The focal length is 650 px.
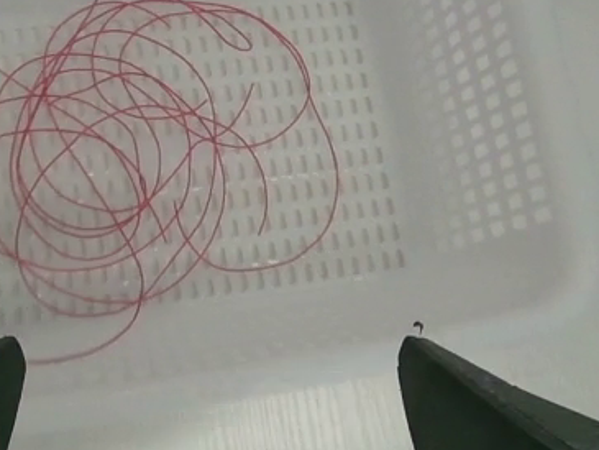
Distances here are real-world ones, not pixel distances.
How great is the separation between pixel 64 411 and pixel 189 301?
12.7cm

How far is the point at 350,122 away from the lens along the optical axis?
400 mm

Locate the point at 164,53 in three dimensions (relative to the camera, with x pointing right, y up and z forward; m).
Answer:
(-0.080, 0.101, 0.381)

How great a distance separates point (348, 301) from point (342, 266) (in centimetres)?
2.0

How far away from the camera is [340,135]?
1.302ft

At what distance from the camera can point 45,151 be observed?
0.351m

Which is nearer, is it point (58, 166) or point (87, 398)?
point (87, 398)

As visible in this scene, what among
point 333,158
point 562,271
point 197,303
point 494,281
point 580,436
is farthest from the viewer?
point 333,158

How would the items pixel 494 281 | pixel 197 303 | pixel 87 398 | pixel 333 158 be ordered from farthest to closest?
pixel 333 158
pixel 197 303
pixel 494 281
pixel 87 398

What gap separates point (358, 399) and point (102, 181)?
0.191m

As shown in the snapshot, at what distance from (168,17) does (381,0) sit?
12.7cm

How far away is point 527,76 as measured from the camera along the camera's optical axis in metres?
0.328

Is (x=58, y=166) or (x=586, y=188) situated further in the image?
(x=58, y=166)

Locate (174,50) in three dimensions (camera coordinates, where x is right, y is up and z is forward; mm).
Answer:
(-74, 103, 383)

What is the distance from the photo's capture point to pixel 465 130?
1.181 ft

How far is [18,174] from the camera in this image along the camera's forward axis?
0.340 meters

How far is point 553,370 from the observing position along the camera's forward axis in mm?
403

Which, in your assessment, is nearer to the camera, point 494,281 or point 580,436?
point 580,436

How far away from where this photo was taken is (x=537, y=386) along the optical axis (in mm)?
398

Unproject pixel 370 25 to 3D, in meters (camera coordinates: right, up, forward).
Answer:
(0.042, 0.121, 0.411)

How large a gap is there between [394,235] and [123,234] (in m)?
0.158

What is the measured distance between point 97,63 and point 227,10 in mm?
85

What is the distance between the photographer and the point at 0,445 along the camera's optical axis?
125mm
